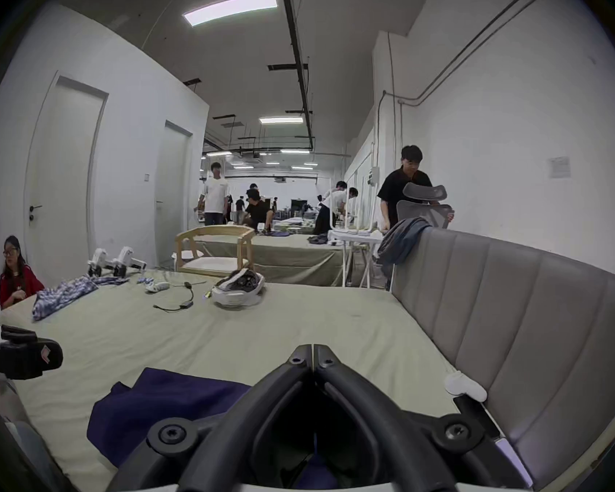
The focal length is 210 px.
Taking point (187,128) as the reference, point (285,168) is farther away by 4161 millimetres.
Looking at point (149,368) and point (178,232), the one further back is point (178,232).
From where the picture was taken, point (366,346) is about 567 millimetres away.
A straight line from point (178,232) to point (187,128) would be 1906 millimetres long.
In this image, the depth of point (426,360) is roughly 473 millimetres.
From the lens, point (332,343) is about 586 millimetres away.
